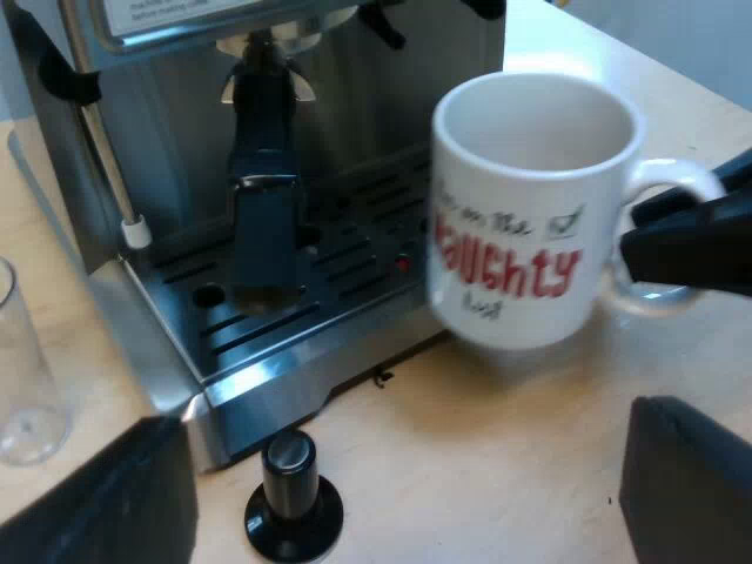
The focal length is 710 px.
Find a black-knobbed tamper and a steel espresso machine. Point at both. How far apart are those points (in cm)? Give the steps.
Black-knobbed tamper: pixel (291, 494), depth ≈ 32.2 cm
Steel espresso machine: pixel (353, 106), depth ≈ 45.2 cm
Gap across the image ≈ 21.1 cm
Depth gap = 45.2 - 32.2 = 13.0 cm
Straight-line distance = √(gap across the image² + depth gap²) = √(21.1² + 13.0²) = 24.8 cm
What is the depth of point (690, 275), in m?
0.27
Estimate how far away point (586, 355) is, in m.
0.46
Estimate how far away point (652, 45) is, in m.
1.50
